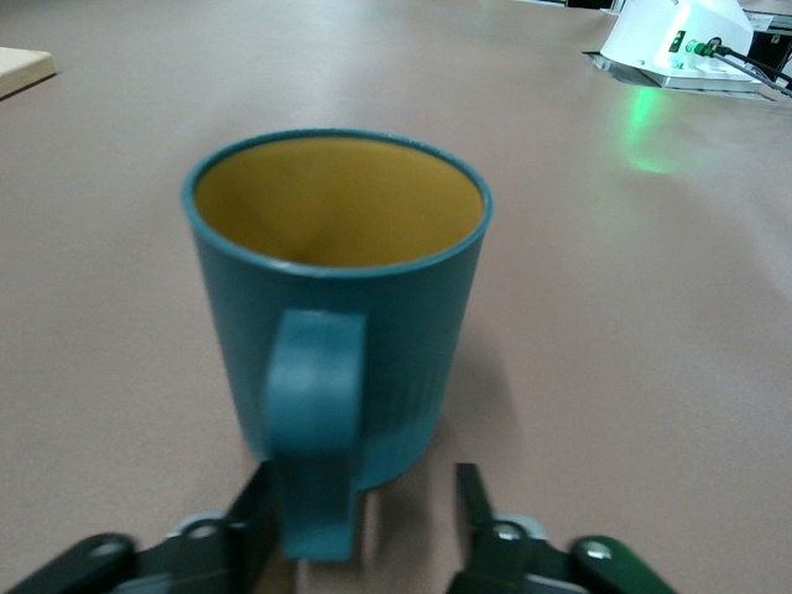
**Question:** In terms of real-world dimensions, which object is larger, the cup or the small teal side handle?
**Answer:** cup

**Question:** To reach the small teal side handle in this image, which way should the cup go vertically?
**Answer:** down

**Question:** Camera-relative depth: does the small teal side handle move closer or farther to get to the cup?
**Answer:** farther

